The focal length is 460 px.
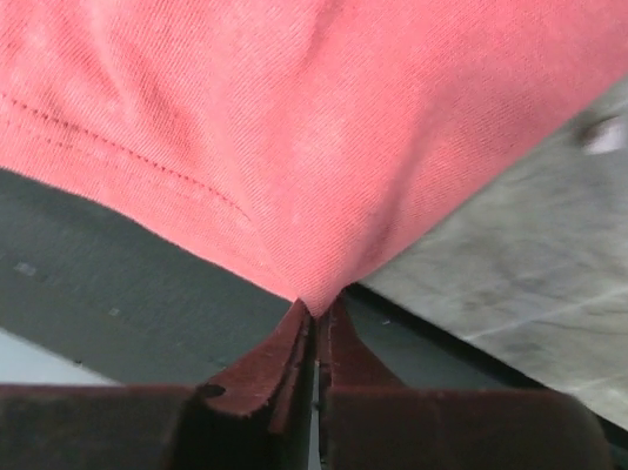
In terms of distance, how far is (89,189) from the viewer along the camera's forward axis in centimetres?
13.3

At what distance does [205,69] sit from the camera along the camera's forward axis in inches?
4.10

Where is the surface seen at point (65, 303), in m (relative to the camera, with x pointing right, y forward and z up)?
(-0.096, 0.181, -0.027)

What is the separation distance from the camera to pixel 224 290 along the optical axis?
15.7 centimetres

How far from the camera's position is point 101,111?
0.386ft

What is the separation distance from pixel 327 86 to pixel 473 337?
0.093m

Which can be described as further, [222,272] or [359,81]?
[222,272]

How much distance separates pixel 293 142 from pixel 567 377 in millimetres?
118

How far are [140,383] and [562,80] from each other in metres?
0.195

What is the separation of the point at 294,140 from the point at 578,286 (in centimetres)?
8.6

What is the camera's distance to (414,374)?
16.2 centimetres

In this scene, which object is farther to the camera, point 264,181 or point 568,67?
point 264,181

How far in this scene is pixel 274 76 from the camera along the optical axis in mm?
99

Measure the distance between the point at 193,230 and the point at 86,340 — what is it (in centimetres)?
9.3

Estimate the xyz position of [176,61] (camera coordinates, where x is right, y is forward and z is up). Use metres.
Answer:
(-0.030, 0.105, 0.039)

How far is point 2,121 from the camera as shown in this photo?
0.409 feet

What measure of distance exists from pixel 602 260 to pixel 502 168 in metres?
0.040

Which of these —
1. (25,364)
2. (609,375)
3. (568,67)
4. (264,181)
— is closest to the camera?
(568,67)

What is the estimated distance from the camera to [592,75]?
8.8cm

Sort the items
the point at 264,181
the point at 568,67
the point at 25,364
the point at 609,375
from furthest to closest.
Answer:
the point at 25,364, the point at 609,375, the point at 264,181, the point at 568,67

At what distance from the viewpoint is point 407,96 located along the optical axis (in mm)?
97

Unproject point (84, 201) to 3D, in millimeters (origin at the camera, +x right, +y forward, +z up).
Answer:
(-71, 147, 10)
